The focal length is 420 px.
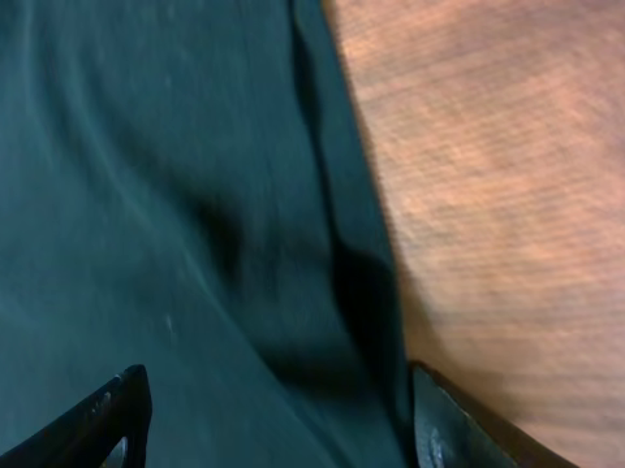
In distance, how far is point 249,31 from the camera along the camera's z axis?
0.391 feet

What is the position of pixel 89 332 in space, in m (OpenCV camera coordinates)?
(-0.080, 0.035, 0.147)

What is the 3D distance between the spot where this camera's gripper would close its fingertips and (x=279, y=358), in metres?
0.02

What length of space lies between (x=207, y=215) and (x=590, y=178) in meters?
0.10

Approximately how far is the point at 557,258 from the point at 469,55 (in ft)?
0.16

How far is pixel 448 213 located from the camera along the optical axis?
99mm

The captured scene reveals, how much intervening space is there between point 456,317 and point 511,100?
0.162 feet

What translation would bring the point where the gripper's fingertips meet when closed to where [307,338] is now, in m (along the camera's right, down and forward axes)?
(0.004, -0.008, 0.014)

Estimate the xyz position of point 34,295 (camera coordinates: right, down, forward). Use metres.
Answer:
(-0.113, 0.025, 0.165)

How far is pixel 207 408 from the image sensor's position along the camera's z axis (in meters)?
0.12

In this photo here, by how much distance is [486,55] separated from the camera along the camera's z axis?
0.10 meters

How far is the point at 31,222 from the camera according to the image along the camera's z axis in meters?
0.16

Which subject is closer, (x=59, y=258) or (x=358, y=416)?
(x=358, y=416)

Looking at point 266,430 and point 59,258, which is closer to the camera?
point 266,430

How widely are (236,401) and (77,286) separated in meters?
0.08

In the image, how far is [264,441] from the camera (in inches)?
4.58

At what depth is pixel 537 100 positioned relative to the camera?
92 millimetres

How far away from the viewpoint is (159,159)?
0.13 meters

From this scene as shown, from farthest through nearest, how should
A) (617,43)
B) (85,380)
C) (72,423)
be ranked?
(85,380)
(617,43)
(72,423)

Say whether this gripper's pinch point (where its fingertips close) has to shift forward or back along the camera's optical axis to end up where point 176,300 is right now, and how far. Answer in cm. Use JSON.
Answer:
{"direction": "forward", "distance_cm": 3.5}

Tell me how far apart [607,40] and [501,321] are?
0.06 metres

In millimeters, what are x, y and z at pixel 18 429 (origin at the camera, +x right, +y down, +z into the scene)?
(-124, 83, 170)

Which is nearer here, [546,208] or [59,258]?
[546,208]

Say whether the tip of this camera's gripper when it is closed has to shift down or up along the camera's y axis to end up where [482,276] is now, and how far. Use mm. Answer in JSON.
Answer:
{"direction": "up", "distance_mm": 25}

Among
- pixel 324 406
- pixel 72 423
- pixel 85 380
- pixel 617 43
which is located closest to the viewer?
pixel 72 423

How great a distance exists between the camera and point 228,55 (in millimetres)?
122
